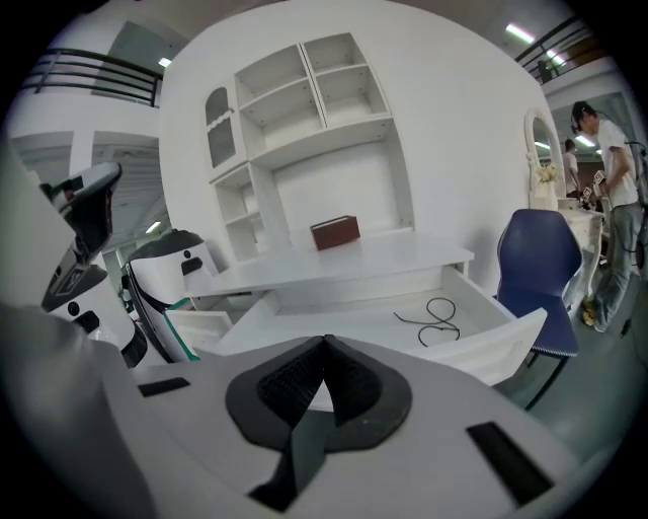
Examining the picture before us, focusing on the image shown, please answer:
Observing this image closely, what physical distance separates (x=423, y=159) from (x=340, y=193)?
0.513 meters

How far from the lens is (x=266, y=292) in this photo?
474 mm

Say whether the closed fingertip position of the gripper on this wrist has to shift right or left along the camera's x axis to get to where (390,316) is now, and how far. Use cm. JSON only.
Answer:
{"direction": "right", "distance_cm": 17.1}

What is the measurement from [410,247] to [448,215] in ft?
1.989

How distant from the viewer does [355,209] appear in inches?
33.42

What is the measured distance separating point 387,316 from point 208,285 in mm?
681

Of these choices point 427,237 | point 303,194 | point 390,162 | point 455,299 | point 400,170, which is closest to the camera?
point 455,299

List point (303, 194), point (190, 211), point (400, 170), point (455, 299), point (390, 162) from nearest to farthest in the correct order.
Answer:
1. point (455, 299)
2. point (400, 170)
3. point (390, 162)
4. point (303, 194)
5. point (190, 211)

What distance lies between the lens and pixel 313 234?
0.631 m

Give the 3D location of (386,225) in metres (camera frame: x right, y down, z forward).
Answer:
(0.353, -0.205, 0.845)

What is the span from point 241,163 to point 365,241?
70.3cm

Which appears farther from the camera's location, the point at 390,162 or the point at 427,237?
the point at 390,162

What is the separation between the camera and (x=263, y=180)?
0.738m

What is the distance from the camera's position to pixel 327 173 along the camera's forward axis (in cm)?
81.4

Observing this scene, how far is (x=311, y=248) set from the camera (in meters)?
0.741

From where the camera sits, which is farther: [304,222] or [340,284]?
[304,222]

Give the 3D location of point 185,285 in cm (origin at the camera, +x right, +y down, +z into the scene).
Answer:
(-82.4, 14.5, 71.1)

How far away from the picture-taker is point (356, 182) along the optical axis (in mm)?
804

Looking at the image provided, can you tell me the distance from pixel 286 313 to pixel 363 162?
84.9 centimetres

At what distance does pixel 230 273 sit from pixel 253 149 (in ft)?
2.131

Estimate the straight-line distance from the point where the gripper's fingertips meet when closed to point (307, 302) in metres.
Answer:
0.401

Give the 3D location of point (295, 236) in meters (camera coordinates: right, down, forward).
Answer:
(-0.196, -0.155, 0.967)

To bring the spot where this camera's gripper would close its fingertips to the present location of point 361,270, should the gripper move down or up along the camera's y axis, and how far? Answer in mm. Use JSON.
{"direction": "up", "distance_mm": 31}

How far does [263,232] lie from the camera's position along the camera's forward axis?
994 millimetres

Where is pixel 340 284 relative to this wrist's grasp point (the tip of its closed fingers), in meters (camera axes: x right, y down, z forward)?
(0.052, 0.017, 0.343)

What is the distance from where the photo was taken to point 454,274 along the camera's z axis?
0.329 meters

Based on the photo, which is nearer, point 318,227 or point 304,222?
point 318,227
